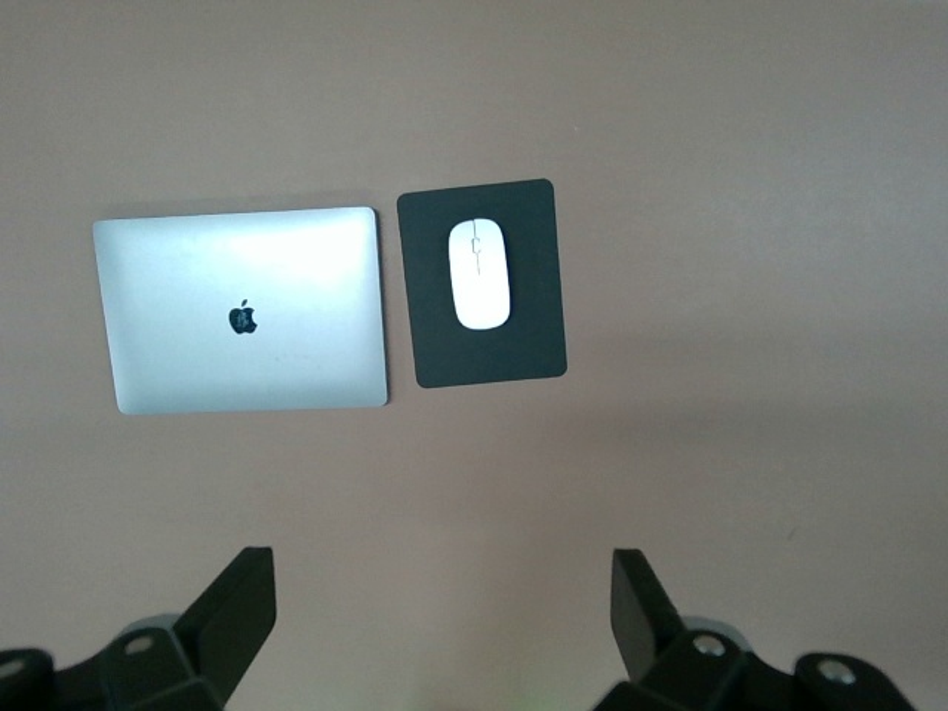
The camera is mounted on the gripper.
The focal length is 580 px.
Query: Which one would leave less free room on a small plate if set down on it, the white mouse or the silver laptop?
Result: The silver laptop
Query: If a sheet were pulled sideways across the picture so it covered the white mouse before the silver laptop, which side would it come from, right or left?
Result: Right
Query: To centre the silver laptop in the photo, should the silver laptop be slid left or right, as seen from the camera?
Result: Right
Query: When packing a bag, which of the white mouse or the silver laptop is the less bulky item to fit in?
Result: The white mouse
